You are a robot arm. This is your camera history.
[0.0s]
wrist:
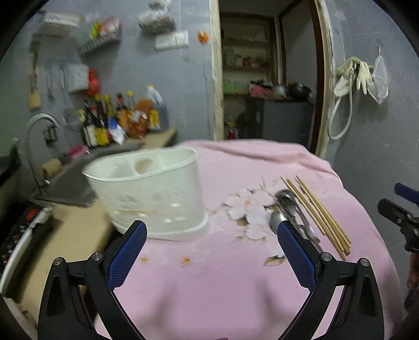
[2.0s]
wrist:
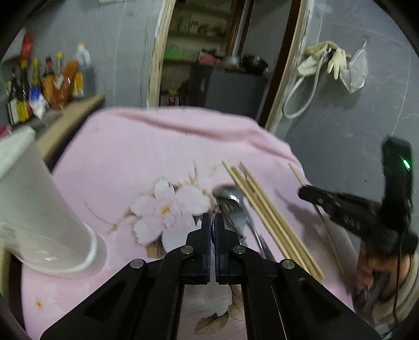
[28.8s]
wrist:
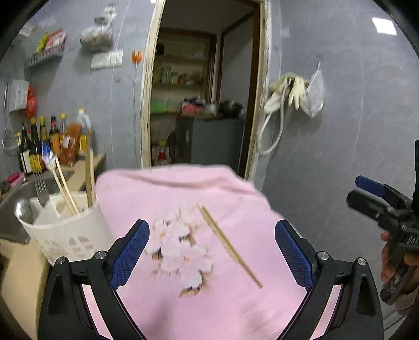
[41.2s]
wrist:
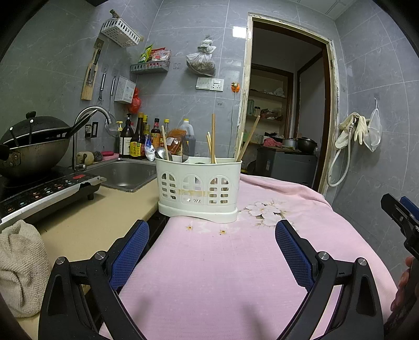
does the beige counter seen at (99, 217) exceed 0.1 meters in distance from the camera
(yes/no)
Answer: Yes.
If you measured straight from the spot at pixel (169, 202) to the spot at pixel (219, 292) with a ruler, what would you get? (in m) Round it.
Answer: 0.23 meters.
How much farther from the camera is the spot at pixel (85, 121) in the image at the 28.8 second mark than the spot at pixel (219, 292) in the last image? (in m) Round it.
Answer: 0.40 meters.
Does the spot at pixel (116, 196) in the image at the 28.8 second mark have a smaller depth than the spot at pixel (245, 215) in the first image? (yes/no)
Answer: No.
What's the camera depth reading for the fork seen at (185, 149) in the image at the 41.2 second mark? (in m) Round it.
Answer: 0.36 meters.
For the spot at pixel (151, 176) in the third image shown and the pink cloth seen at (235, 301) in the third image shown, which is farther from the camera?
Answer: The spot at pixel (151, 176) in the third image shown.
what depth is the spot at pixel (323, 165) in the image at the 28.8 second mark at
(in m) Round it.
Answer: 0.69 meters.
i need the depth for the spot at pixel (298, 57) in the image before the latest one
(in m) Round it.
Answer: 0.68 meters.
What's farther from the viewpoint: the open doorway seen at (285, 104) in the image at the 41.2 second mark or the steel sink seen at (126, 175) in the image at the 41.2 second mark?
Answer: The open doorway.
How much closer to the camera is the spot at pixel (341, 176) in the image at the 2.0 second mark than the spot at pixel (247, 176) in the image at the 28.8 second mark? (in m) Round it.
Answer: 0.59 meters.
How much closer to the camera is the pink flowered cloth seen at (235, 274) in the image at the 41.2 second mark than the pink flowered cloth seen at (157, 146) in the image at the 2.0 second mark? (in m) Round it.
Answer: 0.08 meters.
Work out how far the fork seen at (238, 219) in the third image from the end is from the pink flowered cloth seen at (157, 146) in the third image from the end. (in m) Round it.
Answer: 0.18 meters.
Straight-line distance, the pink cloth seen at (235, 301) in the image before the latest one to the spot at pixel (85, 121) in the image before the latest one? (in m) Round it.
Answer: 0.85 meters.
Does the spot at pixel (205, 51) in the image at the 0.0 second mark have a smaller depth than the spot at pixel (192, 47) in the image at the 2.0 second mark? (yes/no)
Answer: Yes.
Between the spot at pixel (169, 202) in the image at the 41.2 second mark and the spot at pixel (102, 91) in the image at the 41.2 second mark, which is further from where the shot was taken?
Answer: The spot at pixel (102, 91) in the image at the 41.2 second mark.
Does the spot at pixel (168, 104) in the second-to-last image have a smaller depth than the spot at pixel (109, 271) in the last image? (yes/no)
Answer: No.
